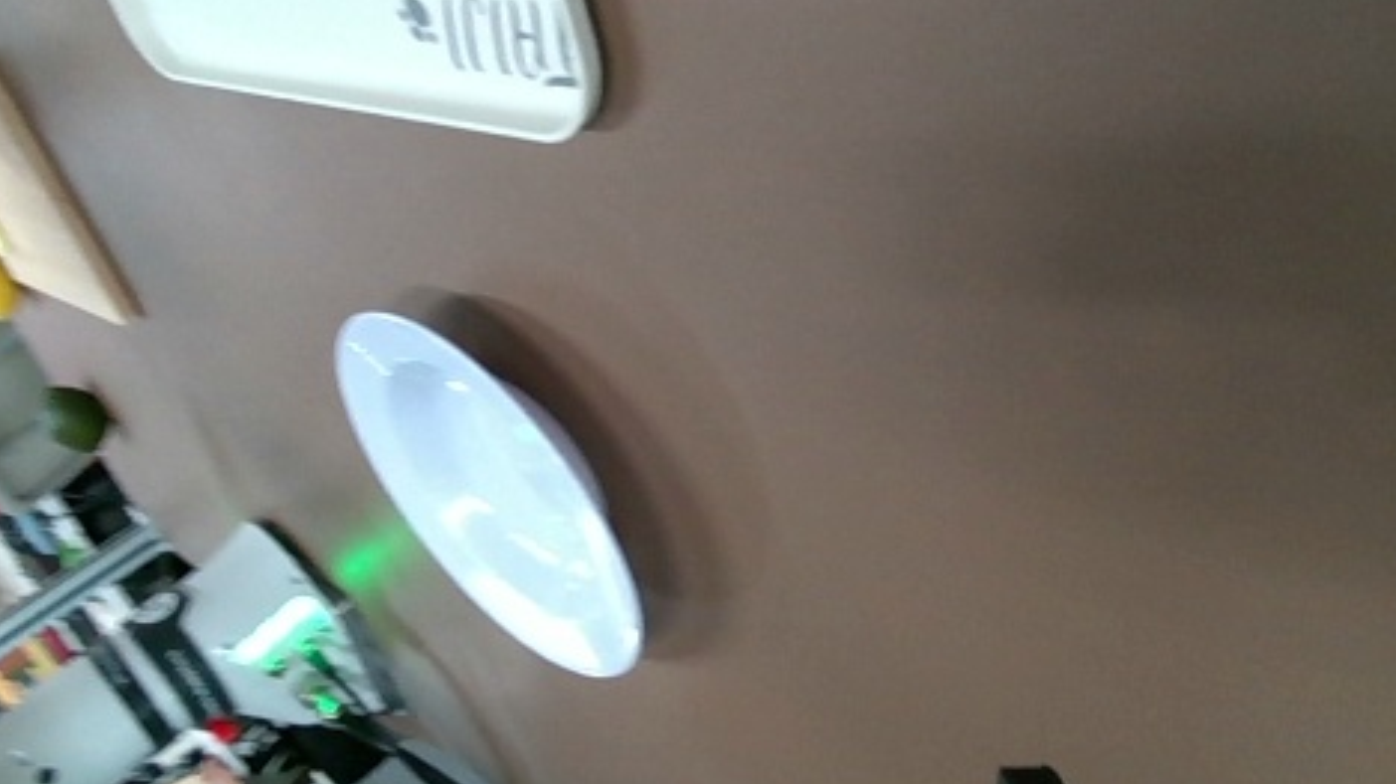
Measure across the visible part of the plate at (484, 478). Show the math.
Physical size ≈ 21.1 cm
Edge pixels: (357, 318), (633, 662)
Apparent size = √((633 − 357)² + (662 − 318)²) = 441 px
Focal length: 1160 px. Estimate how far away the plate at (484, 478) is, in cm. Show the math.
Depth = focal length × physical size / apparent size = 1160 × 21.1 / 441 = 55.5 cm
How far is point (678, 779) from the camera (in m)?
0.696
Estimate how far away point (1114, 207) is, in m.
0.279
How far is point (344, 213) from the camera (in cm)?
58.2
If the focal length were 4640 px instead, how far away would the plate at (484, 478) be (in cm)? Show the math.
Depth = focal length × physical size / apparent size = 4640 × 21.1 / 441 = 222.0 cm
